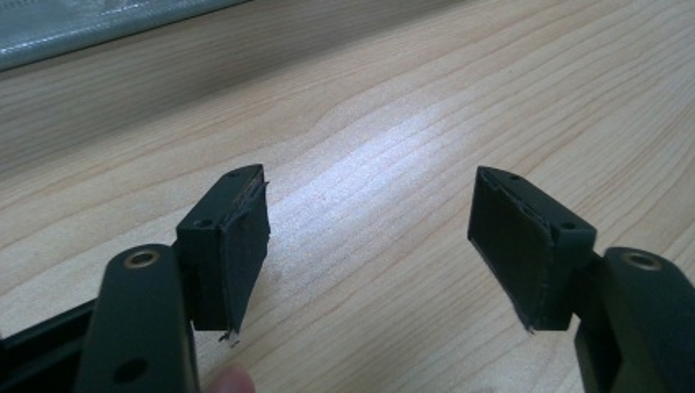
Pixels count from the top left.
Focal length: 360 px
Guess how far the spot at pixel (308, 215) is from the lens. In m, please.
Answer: 0.138 meters
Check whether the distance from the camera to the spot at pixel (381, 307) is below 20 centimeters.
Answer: yes
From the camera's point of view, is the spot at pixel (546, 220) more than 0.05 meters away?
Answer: yes
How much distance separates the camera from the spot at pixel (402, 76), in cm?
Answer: 17.6 centimeters
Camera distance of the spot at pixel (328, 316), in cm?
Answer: 12.5 centimeters
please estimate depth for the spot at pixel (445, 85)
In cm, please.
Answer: 17.9 centimeters
